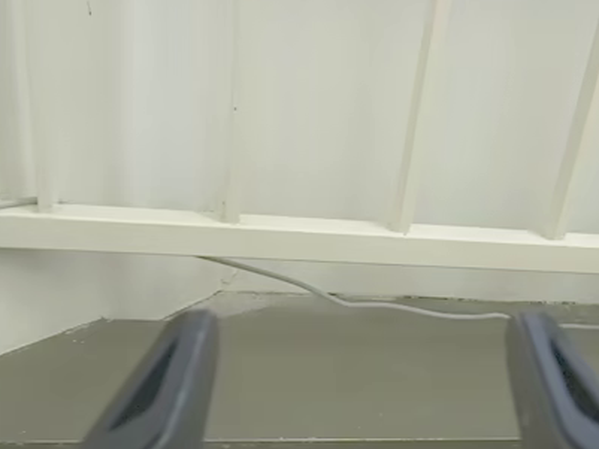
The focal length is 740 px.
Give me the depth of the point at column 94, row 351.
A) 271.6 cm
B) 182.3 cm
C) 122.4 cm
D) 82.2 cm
D
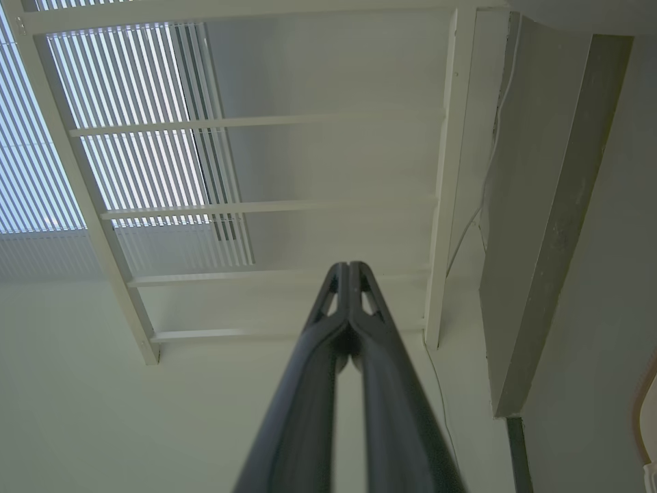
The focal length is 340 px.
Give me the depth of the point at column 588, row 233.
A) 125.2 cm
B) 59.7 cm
B
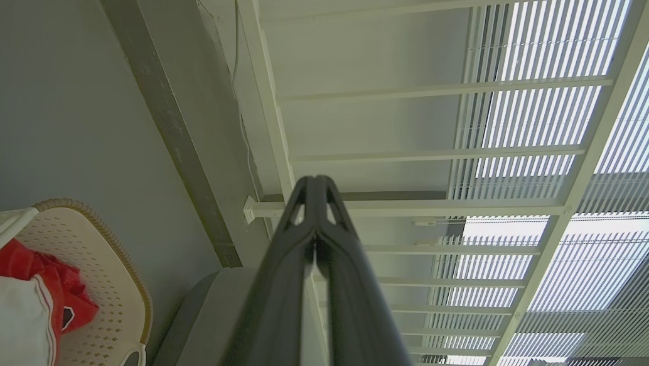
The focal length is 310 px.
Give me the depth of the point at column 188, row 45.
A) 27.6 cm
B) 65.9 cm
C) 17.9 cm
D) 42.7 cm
B
